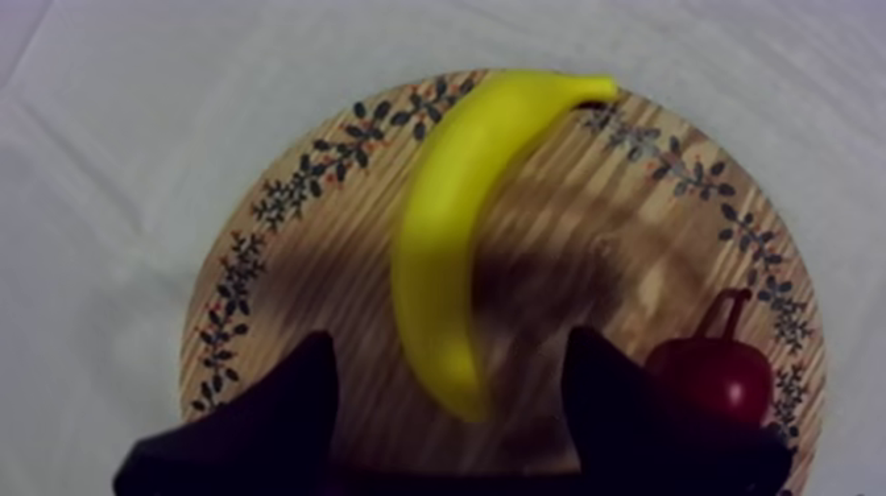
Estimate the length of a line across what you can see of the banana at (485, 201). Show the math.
Physical size ≈ 13.5 cm
Endpoints: (415, 376), (538, 71)
Size in pixels = √((538 − 415)² + (376 − 71)²) = 329 px
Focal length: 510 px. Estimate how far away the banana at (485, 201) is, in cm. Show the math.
Distance from the camera = focal length × physical size / size in pixels = 510 × 13.5 / 329 = 20.9 cm
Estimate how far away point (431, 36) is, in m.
0.238
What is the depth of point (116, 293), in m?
0.251
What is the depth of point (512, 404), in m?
0.220
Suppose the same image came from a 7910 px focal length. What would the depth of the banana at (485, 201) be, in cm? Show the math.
Distance from the camera = focal length × physical size / size in pixels = 7910 × 13.5 / 329 = 324.6 cm
